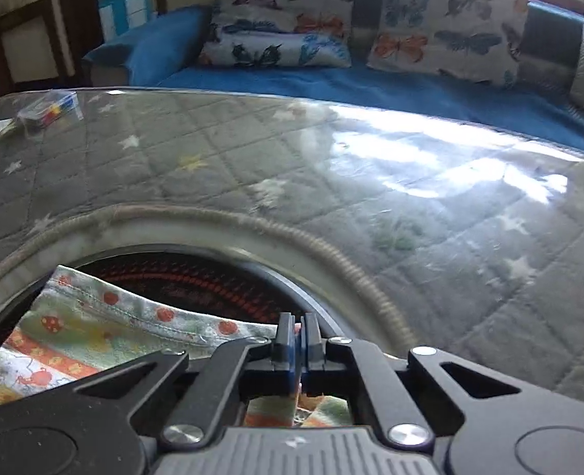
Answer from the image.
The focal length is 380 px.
Pixel (516, 37) sits 118 cm from the camera.
Of pixel (331, 0) and pixel (44, 81), the camera is farther from pixel (44, 81).
In terms of distance to the camera, between pixel (367, 433) and pixel (483, 209) the larger belongs to pixel (483, 209).
Along the camera's viewing axis, pixel (197, 155) is 31 cm out.
Relative to the camera, pixel (197, 198) sits at a depth of 27 cm.
The estimated distance from pixel (44, 81) to pixel (197, 198) is 289 cm.
